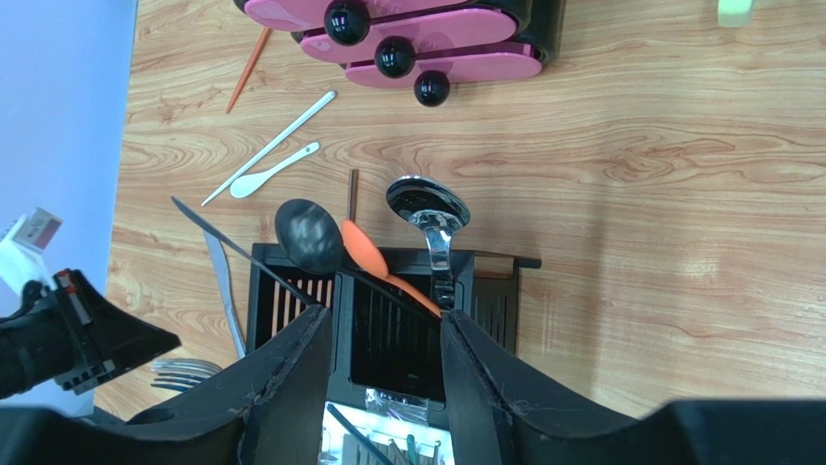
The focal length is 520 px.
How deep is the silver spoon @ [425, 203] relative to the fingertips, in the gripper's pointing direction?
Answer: 101 millimeters
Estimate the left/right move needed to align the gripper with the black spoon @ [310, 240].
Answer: left: 47 millimeters
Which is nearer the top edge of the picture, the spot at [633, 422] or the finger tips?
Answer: the finger tips
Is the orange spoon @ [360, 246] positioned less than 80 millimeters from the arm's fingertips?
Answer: no
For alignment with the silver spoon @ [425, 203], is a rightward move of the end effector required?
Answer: yes
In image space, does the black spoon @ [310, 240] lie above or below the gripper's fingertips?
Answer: above
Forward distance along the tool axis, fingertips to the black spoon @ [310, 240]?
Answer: 139 millimeters
